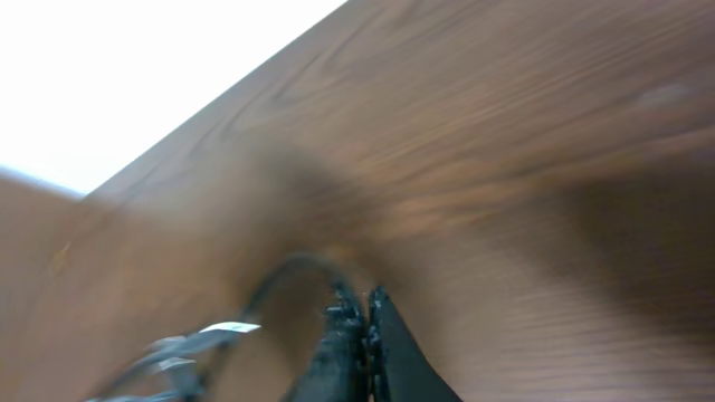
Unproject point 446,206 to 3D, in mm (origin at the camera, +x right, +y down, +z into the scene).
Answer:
(69, 5, 273)

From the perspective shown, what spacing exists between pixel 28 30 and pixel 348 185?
525 millimetres

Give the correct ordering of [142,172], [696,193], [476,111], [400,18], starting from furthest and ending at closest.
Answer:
[142,172]
[400,18]
[476,111]
[696,193]

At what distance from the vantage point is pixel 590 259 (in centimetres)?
20.5

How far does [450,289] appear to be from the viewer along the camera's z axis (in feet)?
0.81

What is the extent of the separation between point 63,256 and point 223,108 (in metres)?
0.56

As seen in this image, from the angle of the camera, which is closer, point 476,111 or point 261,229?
point 476,111

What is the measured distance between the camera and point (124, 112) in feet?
2.11

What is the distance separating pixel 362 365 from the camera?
0.07 m

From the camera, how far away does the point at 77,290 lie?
2.191 ft

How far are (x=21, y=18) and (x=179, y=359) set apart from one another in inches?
19.70

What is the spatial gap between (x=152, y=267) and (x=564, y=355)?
52.3cm

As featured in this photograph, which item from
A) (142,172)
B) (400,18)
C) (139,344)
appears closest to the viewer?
(400,18)

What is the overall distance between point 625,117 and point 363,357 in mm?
238

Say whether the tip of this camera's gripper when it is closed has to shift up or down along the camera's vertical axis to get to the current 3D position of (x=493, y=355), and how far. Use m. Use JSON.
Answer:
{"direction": "down", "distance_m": 0.059}

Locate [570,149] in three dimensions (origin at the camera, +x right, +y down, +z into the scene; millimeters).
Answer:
(141, -33, 234)

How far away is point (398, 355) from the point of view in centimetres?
6.7

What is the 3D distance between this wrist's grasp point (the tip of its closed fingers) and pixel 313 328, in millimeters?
225

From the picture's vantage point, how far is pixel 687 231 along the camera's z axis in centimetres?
18.4

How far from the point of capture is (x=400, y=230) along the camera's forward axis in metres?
0.29

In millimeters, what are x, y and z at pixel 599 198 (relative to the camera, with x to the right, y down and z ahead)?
(146, -1, 213)

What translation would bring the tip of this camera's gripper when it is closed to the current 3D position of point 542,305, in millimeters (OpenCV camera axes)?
(110, 27, 115)

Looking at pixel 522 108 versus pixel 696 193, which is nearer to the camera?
pixel 696 193

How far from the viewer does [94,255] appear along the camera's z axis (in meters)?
0.69

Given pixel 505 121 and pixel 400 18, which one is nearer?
pixel 505 121

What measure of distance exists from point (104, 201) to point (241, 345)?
61.8 cm

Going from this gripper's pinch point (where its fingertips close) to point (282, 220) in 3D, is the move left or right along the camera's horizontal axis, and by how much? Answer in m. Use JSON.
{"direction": "left", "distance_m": 0.076}
